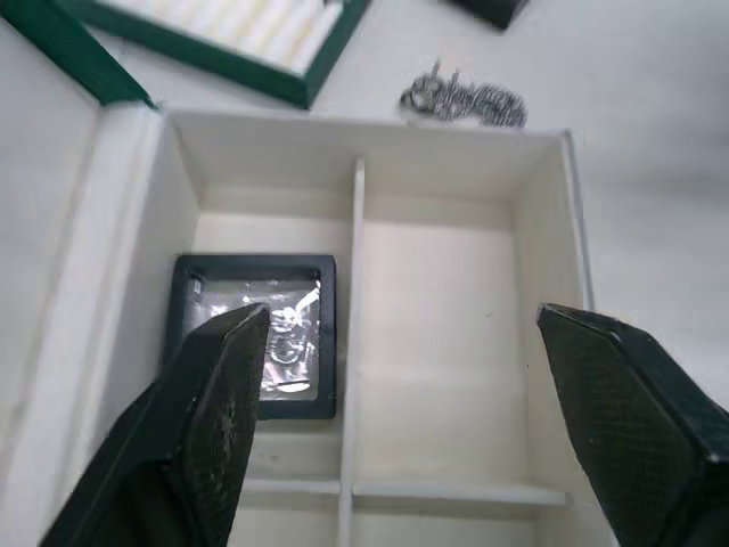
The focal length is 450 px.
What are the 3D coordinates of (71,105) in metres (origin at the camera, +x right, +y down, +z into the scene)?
(-0.105, -0.059, 0.158)

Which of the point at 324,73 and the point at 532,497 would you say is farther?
the point at 324,73

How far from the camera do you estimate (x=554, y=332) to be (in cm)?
9.7

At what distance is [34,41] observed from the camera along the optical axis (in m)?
0.144

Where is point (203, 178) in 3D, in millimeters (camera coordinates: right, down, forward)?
(-77, -45, 215)

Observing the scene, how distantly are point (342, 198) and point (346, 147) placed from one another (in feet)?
0.132

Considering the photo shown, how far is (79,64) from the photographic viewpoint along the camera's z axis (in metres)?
0.155

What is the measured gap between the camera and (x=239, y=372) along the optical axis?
8.0cm

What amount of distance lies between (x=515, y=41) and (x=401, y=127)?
0.532 feet

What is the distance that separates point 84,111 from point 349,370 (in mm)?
140

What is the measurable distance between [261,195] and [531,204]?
13.2 centimetres

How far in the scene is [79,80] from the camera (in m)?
0.159

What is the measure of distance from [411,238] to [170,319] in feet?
0.397

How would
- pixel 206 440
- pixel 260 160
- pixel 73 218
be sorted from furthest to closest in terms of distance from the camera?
pixel 260 160
pixel 73 218
pixel 206 440

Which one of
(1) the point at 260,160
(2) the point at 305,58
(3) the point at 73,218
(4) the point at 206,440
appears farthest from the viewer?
(2) the point at 305,58

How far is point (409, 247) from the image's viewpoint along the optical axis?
9.12 inches

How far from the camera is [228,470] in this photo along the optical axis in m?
0.072

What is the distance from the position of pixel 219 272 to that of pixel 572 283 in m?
0.149

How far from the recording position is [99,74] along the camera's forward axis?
161 millimetres

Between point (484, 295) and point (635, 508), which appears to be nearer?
point (635, 508)

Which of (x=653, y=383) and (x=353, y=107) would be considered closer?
(x=653, y=383)

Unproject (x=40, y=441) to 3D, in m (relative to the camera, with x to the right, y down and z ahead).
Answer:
(-0.101, 0.053, 0.138)

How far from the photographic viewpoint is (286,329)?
0.208m
